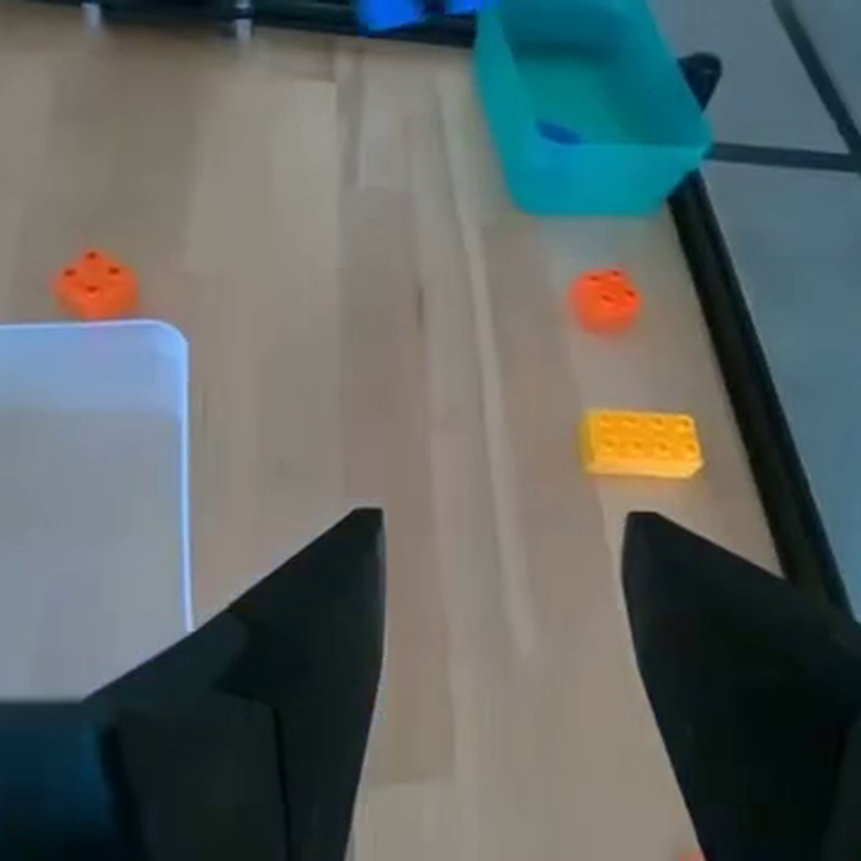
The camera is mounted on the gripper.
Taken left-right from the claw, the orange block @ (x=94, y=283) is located 19.5 cm left.
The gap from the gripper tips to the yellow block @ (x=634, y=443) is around 34.5 cm.
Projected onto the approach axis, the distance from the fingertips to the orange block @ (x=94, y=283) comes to 33.4 cm.
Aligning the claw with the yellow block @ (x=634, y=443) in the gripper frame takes 10.5 cm right and 10.5 cm down.
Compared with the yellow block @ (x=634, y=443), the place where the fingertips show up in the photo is lower.
